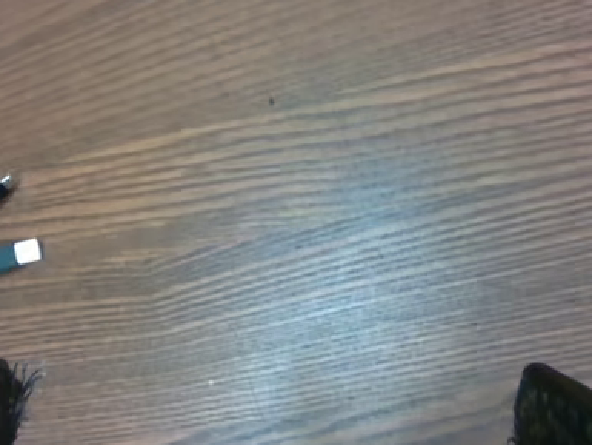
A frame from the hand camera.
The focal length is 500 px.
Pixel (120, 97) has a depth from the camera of 11.9 in.
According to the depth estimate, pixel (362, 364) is 9.5 in from the camera.
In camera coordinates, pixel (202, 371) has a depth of 9.9 in.
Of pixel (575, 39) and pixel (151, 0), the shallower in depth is pixel (575, 39).
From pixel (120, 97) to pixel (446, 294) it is 8.7 in.
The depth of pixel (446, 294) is 9.5 in.
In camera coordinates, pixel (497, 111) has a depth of 10.3 in.
